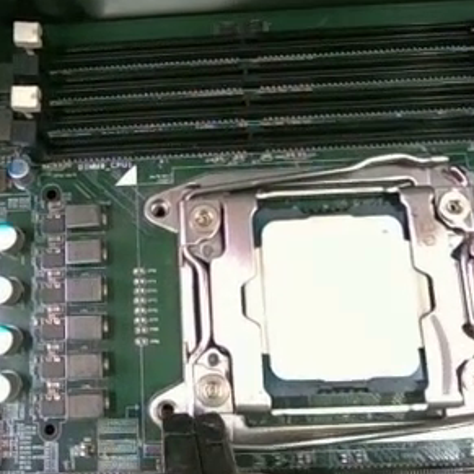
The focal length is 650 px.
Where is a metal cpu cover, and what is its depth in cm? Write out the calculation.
Location: (339, 295)
Edges: (328, 169), (348, 440)
Size in pixels = sqrt((348 - 328)**2 + (440 - 169)**2) = 272 px
True size ~ 7.4 cm
Distance from the camera = focal length * true size / size in pixels = 650 * 7.4 / 272 = 17.7 cm
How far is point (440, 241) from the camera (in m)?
0.17
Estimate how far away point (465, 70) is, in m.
0.19
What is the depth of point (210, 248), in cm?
18.0
